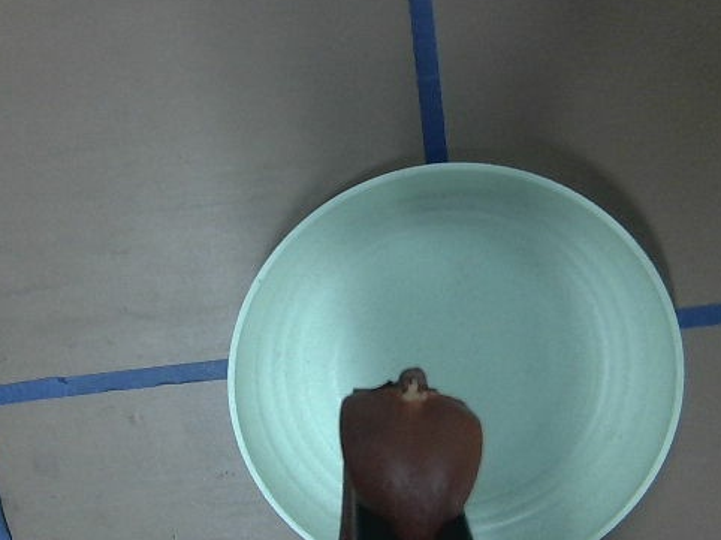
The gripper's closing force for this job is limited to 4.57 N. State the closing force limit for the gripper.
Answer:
4.57 N
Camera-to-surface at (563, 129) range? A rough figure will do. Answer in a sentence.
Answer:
It's about 12 inches away.
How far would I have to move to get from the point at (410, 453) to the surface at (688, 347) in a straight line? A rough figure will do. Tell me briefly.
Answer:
Just about 9 inches.
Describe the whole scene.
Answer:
A round, pale green dish rests on a grey-brown surface marked with strips of blue tape. A shiny, rounded, dark brown object appears in front of the dish at the bottom of the view, with dark parts beneath it.
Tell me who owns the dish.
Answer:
Can't tell from the photo.
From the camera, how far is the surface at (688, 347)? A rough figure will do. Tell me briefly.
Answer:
Roughly 13 inches.
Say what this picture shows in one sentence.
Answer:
It shows a pale green round dish on a grey-brown surface with blue tape lines, with a glossy dark brown object over its lower part.
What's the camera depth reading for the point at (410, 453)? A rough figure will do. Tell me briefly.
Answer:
Around 6 inches.
